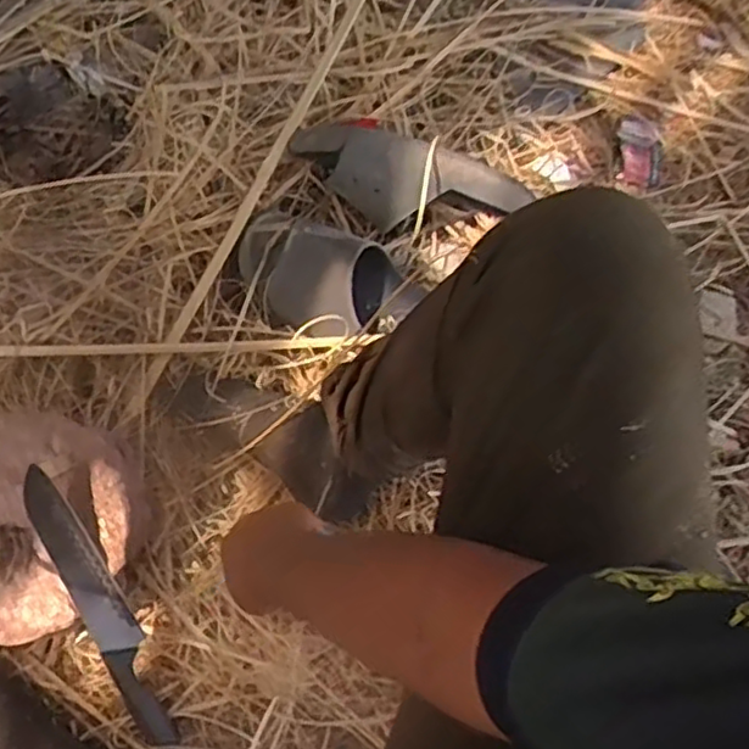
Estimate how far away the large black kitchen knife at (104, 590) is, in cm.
72.3
